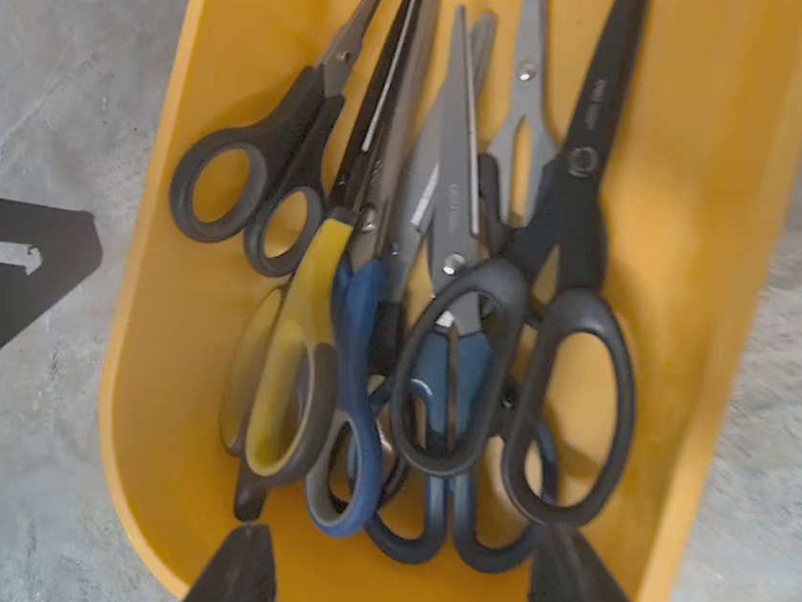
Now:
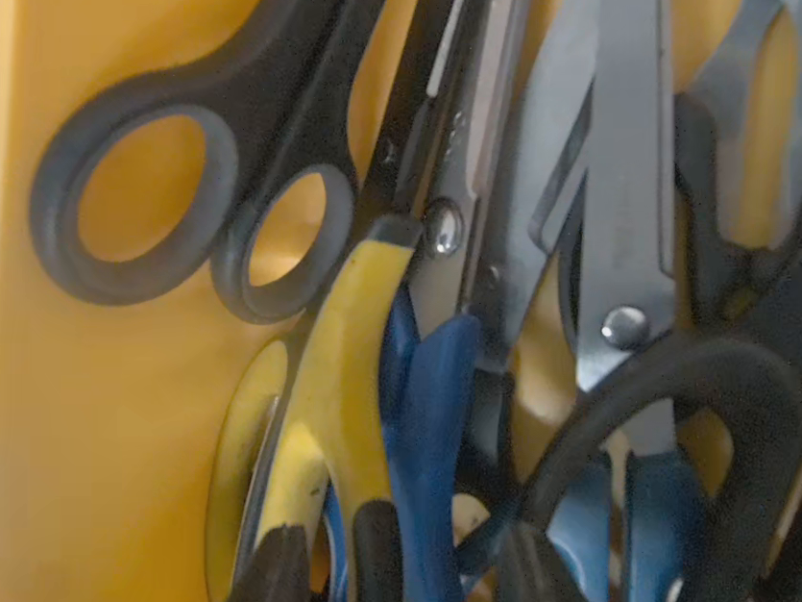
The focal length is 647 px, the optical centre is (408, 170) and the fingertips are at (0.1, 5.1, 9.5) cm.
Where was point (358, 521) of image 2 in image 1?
[317, 351]
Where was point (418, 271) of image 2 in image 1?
[354, 241]
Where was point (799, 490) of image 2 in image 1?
[526, 337]
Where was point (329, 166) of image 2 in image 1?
[309, 188]
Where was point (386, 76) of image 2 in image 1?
[343, 141]
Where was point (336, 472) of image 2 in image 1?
[307, 338]
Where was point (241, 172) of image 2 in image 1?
[267, 183]
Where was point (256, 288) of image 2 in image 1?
[267, 257]
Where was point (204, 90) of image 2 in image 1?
[254, 138]
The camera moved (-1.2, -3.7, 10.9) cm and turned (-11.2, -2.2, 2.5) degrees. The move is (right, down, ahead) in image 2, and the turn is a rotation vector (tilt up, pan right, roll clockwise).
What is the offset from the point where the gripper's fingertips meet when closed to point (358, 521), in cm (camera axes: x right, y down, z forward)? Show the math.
Match in image 1: (317, 351)
Lens distortion: small
Without the rotation = (317, 351) rotated by (11.2, 2.2, -2.5) degrees = (350, 223)
Disparity in y = 223 - 521 = -298 px
Pixels from centre = 223 - 170 = 53 px
Depth = (focal length * move down - pixels from centre * move ahead) / disparity = (647 * (-3.7) - 53 * 10.9) / (-298) = (-2393.9 - 577.7) / (-298) = -2971.6 / (-298) = 10.0 cm
Right of the camera ≈ -0.8 cm
Down from the camera ≈ 5.0 cm
From the fingertips = (right, down, depth) - fingertips = (-0.8, 5.0, 10.0) - (0.1, 5.1, 9.5) = (-0.9, -0.1, 0.5) cm
Between the fingers? yes
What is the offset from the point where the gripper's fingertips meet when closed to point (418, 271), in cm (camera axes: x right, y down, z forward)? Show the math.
Match in image 1: (354, 241)
Lens distortion: small
Without the rotation = (354, 241) rotated by (11.2, 2.2, -2.5) degrees = (379, 116)
Disparity in y = 116 - 271 = -155 px
Pixels from centre = 116 - 170 = -54 px
Depth = (focal length * move down - pixels from centre * move ahead) / disparity = (647 * (-3.7) - (-54) * 10.9) / (-155) = (-2393.9 - (-588.6)) / (-155) = -1805.3 / (-155) = 11.6 cm
Right of the camera = (x - centre x) * depth / focal length = (418 - 408) * 11.6 / 647 = 0.2 cm
Down from the camera = (y - centre y) * depth / focal length = (271 - 170) * 11.6 / 647 = 1.8 cm
From the fingertips = (right, down, depth) - fingertips = (0.2, 1.8, 11.6) - (0.1, 5.1, 9.5) = (0.1, -3.3, 2.1) cm
Between the fingers? no
